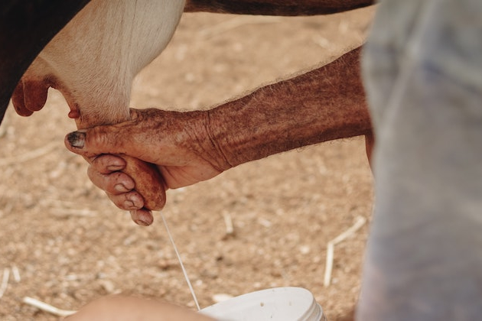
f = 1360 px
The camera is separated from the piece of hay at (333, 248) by 1834 millimetres.
